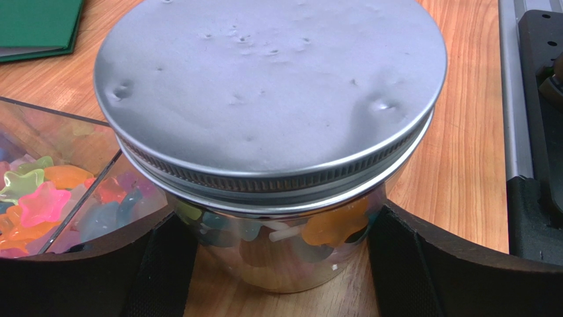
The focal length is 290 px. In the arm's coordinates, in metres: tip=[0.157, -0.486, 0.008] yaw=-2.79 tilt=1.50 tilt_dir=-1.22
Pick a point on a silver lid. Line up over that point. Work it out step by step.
Silver lid: pixel (266, 95)
Where the gripper would land: (284, 196)
Gap right in the image ~ 0.003 m
Gap up in the image ~ -0.028 m (measured in the arm's xy plane; from this camera angle, the point appears above the landing spot)
Image right, in the arm's axes = (cos(yaw), sin(yaw)) = (cos(-2.79), sin(-2.79)) = (-0.939, -0.344)
Image up, in the arm's axes = (-sin(yaw), cos(yaw)) = (0.344, -0.939)
Move = gap right * image right + gap up * image up = 0.003 * (-0.939, -0.344) + (-0.028) * (0.344, -0.939) = (-0.012, 0.025) m
Target = tip + move = (0.157, -0.486) + (-0.012, 0.025) = (0.145, -0.461) m
Distance to move = sqrt((-0.012)**2 + 0.025**2) = 0.028 m
Lined up before the move (within 0.02 m)? 0.028 >= 0.02, so no
